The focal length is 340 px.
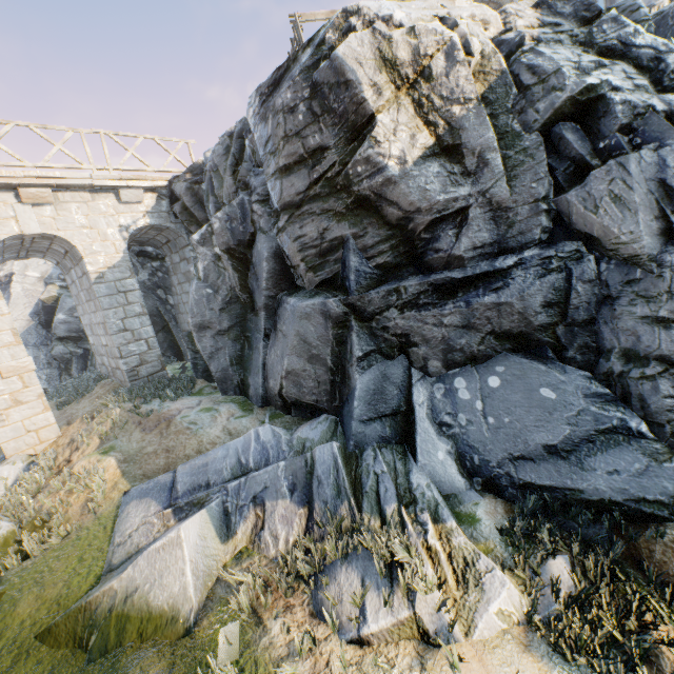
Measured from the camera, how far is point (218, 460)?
248 inches

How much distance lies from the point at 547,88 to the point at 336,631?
7.39m

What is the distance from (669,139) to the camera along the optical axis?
174 inches

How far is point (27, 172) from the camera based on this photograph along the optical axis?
838 cm

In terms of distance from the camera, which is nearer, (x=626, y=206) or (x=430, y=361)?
(x=626, y=206)

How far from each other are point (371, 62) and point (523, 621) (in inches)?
298

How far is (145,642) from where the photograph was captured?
3.54 metres

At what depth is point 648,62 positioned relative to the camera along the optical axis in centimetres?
516

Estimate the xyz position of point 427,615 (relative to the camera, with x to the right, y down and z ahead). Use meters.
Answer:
(0.86, 2.67, 3.23)

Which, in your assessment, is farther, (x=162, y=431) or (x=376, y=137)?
(x=162, y=431)

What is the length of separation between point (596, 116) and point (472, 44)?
2189 millimetres

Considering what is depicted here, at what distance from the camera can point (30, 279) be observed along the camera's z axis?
20.8m

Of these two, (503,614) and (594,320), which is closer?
(503,614)

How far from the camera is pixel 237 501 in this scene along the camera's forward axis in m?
5.14

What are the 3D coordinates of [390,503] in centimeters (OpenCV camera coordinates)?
(70, 220, 445)

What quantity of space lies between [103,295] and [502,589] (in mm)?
11177

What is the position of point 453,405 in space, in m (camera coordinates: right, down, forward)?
(1.96, 1.16, 5.68)

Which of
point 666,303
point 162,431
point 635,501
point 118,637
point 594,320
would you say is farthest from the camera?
point 162,431

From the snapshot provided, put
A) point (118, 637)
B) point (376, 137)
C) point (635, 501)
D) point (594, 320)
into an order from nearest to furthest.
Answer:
point (118, 637) < point (635, 501) < point (594, 320) < point (376, 137)

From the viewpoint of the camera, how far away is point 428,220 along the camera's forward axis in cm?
561

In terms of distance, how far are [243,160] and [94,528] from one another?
7.83 m

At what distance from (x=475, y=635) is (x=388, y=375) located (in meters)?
3.71

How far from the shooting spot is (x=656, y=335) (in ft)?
14.2
